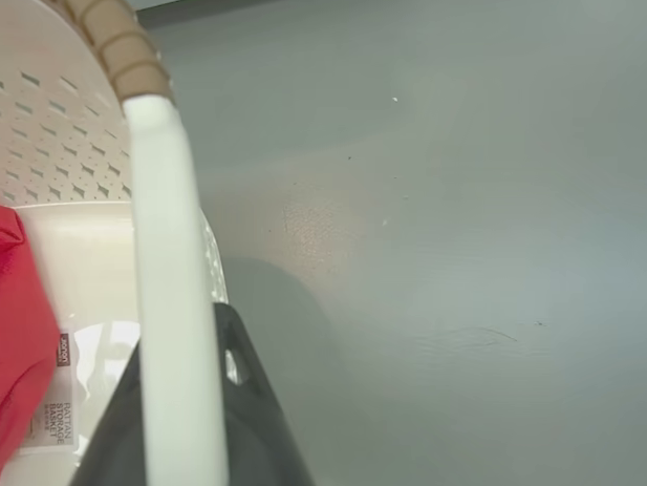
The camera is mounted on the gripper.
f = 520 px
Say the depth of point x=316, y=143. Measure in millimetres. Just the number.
309
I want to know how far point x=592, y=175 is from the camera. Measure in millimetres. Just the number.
299
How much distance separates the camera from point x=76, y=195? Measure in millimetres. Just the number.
224
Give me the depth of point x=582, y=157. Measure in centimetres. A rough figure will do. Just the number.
30
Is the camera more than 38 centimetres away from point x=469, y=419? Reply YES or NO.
NO
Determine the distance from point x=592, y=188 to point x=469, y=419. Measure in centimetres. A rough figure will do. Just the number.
13
